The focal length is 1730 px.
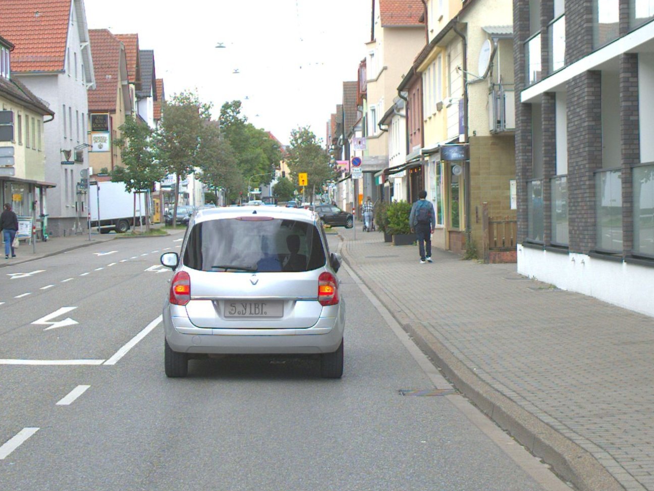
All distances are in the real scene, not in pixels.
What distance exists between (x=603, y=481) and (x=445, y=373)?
24.6ft

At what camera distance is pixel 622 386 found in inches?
537

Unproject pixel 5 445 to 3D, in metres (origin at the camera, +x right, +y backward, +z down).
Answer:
(-2.09, -11.21, 1.29)

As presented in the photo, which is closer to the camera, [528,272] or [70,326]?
[70,326]

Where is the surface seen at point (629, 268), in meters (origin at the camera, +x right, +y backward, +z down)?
(4.06, -23.37, 0.32)

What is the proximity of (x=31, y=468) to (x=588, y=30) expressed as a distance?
17.7 metres

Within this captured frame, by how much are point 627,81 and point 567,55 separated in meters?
3.78

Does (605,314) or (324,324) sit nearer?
(324,324)

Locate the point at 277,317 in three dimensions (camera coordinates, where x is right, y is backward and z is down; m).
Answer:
(-0.43, -15.01, 0.62)

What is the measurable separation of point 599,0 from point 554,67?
450cm

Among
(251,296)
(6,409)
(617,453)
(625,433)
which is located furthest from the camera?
(251,296)

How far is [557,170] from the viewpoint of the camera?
33.8 m

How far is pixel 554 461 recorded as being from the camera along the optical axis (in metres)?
10.4

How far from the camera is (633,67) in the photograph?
2484 centimetres

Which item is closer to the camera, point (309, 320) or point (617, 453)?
point (617, 453)

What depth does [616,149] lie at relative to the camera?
83.4 ft

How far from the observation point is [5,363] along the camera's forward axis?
16.9 m

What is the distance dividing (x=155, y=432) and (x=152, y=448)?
33.0 inches

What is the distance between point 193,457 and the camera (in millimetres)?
10677

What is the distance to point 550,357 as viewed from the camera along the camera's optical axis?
16.6m

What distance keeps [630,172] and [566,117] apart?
629 centimetres

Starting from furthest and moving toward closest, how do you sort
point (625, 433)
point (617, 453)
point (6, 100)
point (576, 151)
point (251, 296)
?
point (6, 100), point (576, 151), point (251, 296), point (625, 433), point (617, 453)

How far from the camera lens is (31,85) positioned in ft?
236
